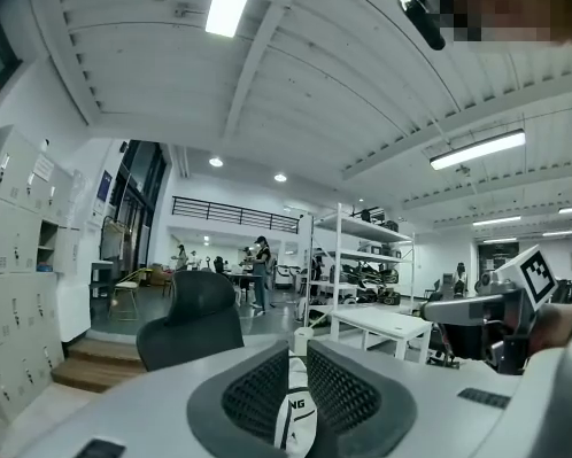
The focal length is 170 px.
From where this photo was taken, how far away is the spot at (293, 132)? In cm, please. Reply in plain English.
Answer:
The range from the camera to the spot at (293, 132) is 225.4 centimetres.
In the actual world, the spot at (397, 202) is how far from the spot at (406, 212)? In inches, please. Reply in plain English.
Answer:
Straight-line distance, the spot at (397, 202) to the spot at (406, 212): 16.5 inches.
